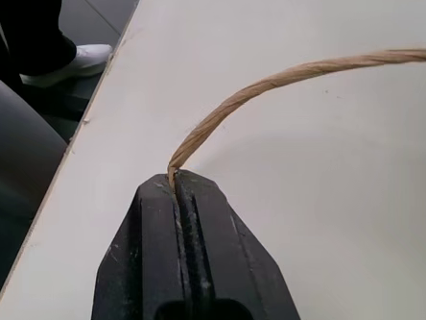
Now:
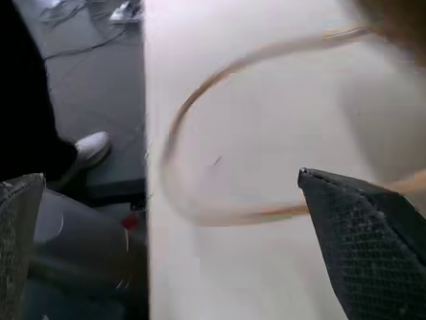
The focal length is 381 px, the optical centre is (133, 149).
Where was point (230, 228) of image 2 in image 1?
hidden
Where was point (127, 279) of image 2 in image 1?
hidden
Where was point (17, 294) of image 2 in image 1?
on the gripper
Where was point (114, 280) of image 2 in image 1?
hidden
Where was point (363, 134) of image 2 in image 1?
out of view
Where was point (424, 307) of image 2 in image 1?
on the gripper
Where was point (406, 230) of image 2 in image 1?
on the gripper
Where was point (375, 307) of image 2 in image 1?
on the gripper
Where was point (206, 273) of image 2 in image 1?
out of view
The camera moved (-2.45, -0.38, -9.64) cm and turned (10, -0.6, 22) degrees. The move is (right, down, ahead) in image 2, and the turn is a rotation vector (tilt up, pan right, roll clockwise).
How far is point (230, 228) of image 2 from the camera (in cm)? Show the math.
Same point in image 1: hidden, so can't triangulate
Depth by eye ≈ 18.3 cm
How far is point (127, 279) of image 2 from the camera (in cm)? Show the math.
Same point in image 1: hidden, so can't triangulate
Depth by eye ≈ 48.4 cm
